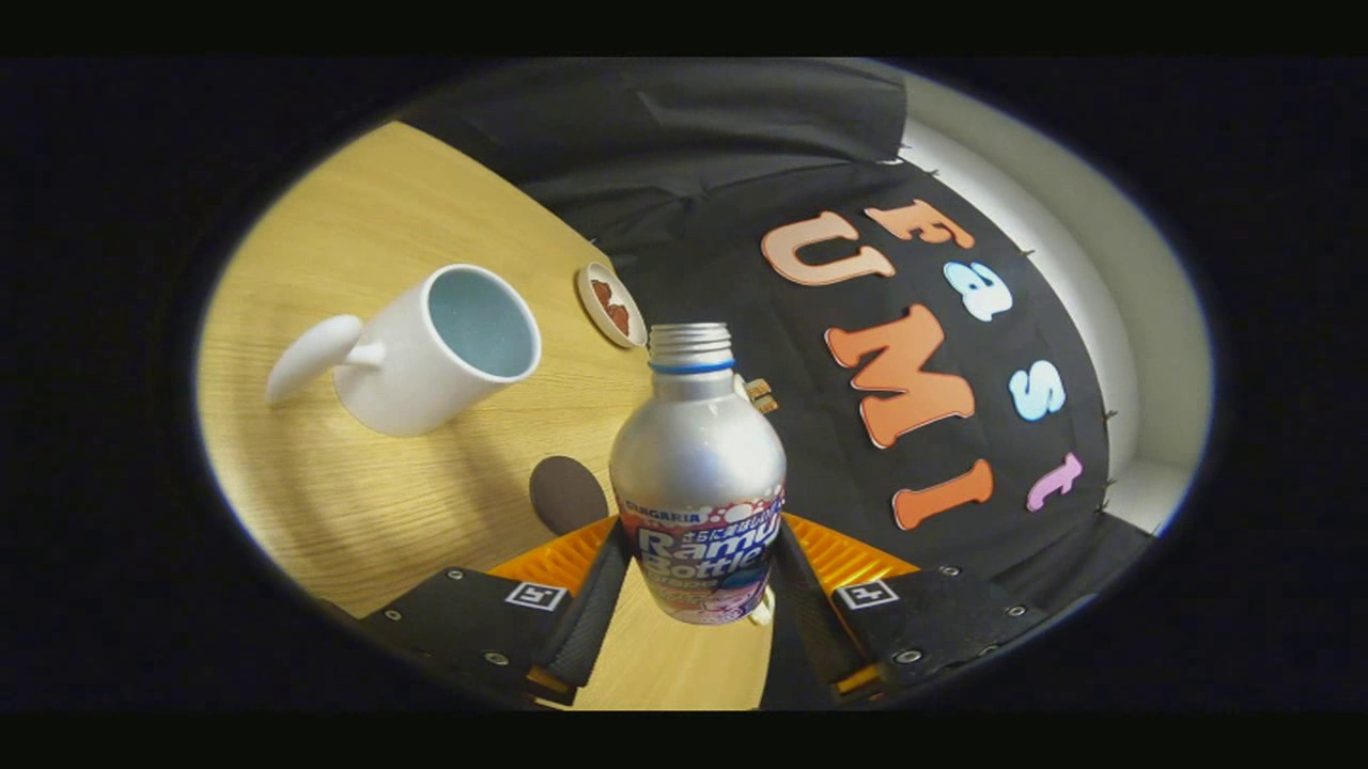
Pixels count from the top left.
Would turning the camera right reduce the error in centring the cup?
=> no
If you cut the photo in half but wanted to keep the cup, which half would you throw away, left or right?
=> right
